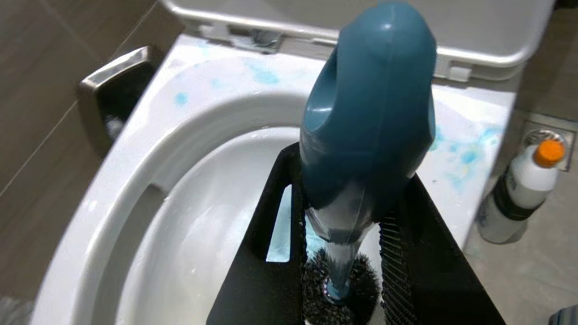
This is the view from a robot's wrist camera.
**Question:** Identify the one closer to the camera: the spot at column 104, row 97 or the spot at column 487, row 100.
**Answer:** the spot at column 487, row 100

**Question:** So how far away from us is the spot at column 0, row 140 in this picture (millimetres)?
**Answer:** 610 mm

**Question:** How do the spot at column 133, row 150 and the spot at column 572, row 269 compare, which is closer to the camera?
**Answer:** the spot at column 133, row 150

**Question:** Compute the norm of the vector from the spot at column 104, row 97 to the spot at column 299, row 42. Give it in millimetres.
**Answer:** 453 mm

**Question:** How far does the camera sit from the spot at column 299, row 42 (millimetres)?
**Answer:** 407 mm

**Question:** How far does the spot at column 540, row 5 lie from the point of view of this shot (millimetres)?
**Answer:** 270 mm

